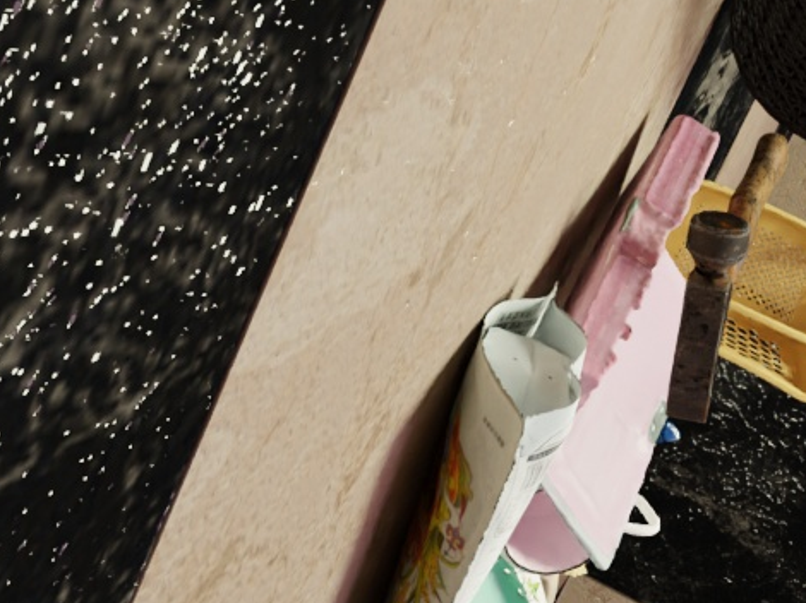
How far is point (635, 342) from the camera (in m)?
0.88
